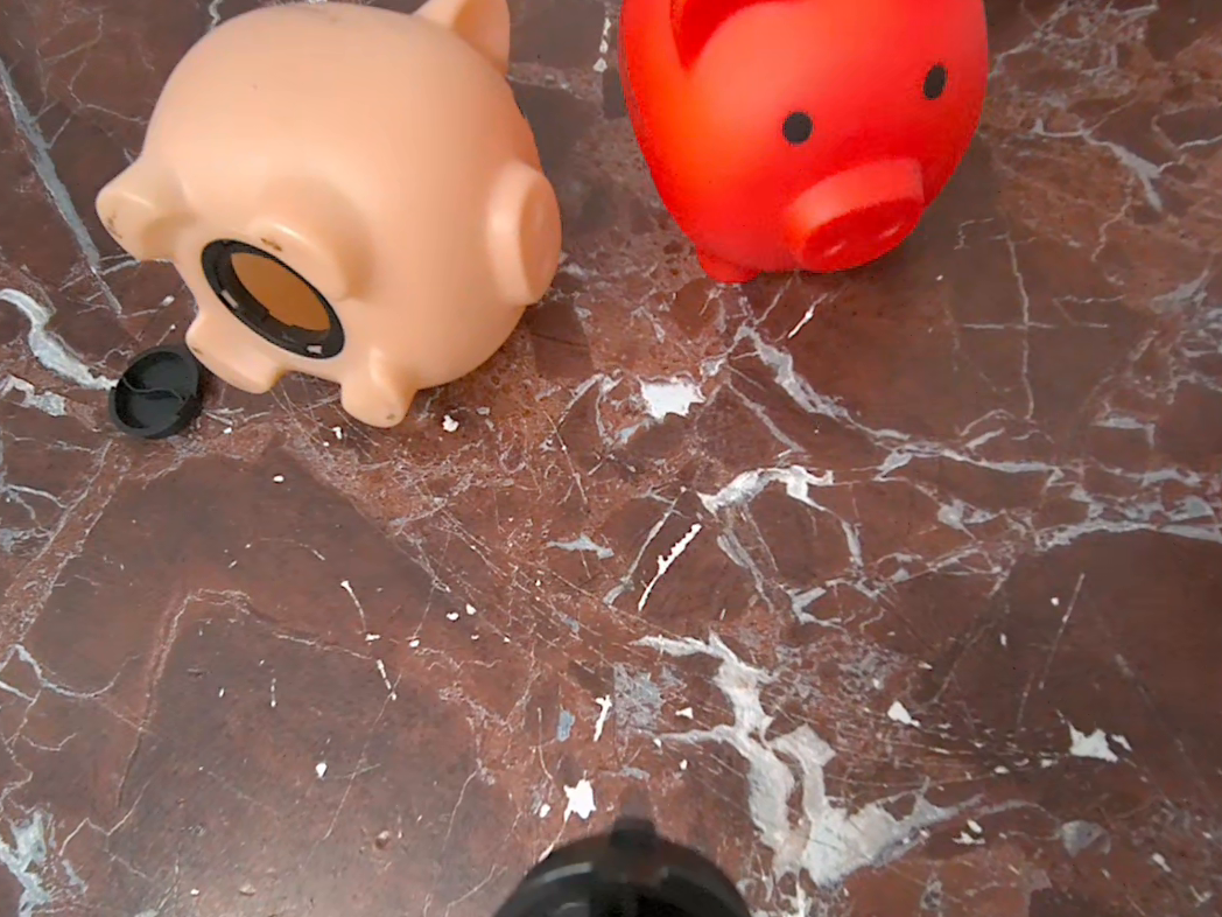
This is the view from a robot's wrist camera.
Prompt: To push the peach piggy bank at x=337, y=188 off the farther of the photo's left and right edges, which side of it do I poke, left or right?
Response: left

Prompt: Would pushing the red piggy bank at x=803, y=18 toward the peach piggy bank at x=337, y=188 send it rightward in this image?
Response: no

